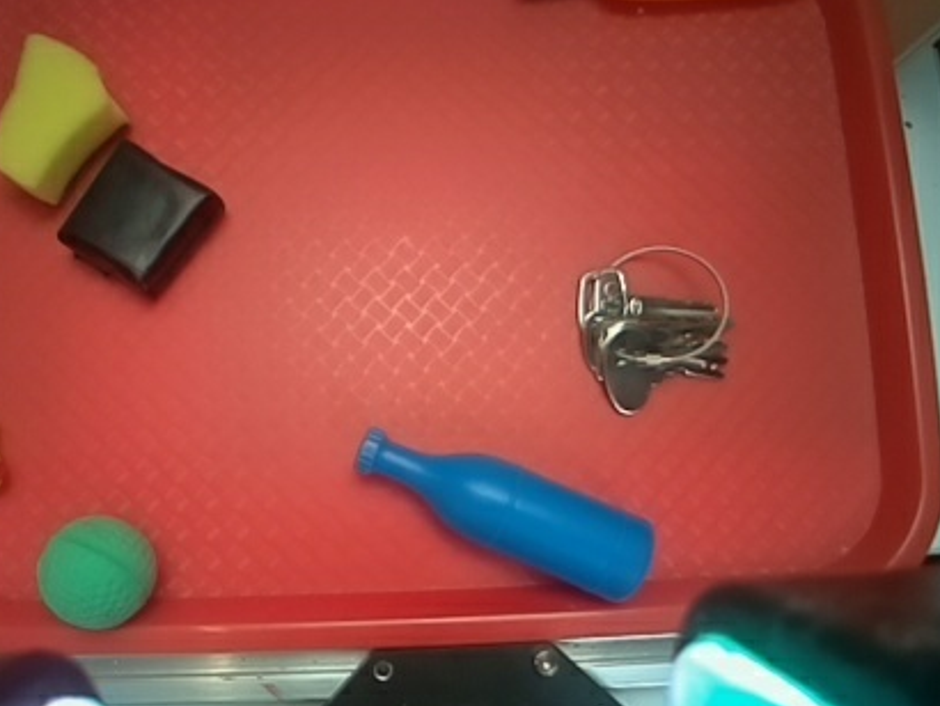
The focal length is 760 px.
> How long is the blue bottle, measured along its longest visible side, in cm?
11.2 centimeters
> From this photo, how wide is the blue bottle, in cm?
3.1 centimeters
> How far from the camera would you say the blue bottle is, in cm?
27.2 centimeters
